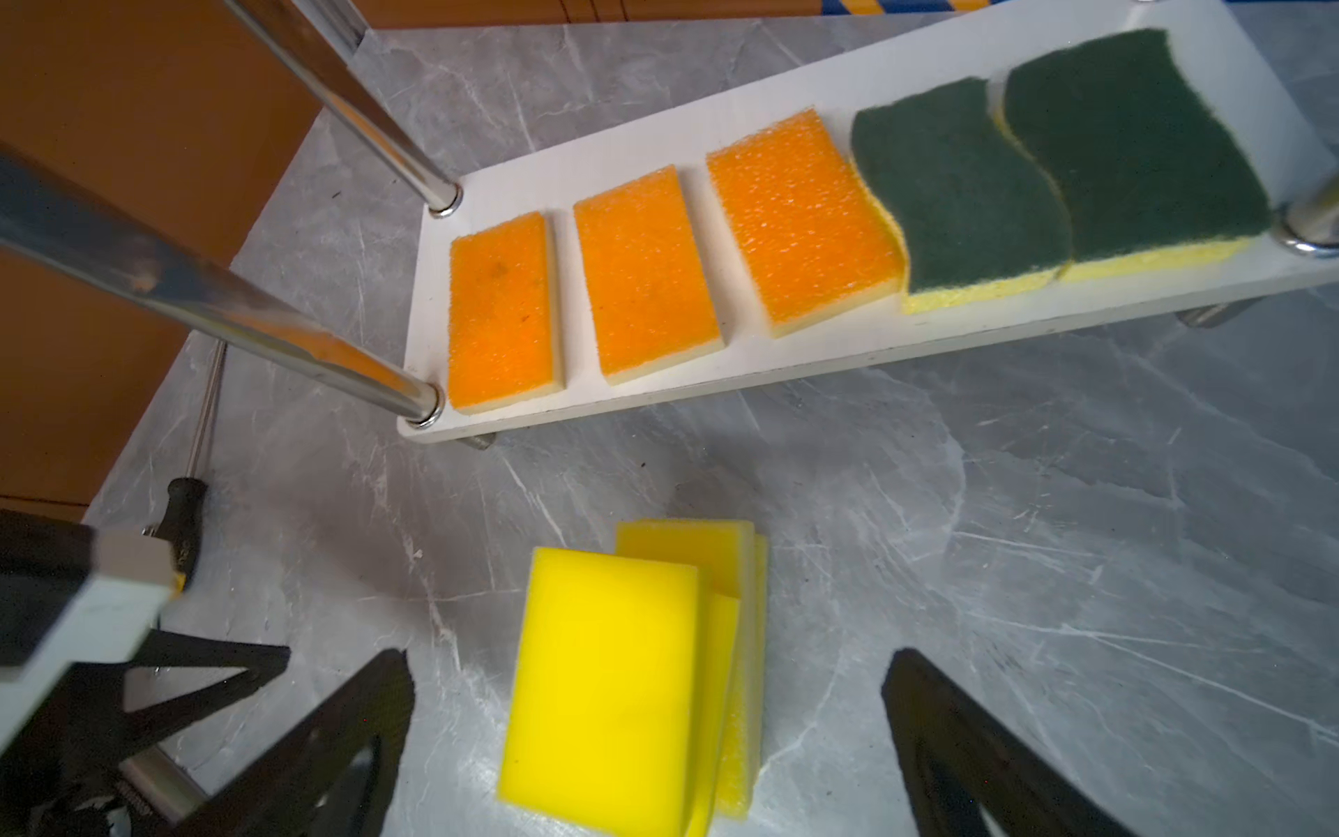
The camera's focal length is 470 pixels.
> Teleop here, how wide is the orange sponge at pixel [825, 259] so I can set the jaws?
68 millimetres.
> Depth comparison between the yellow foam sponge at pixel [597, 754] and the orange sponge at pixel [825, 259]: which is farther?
The orange sponge.
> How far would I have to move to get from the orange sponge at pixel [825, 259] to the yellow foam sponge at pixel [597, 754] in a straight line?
229 millimetres.
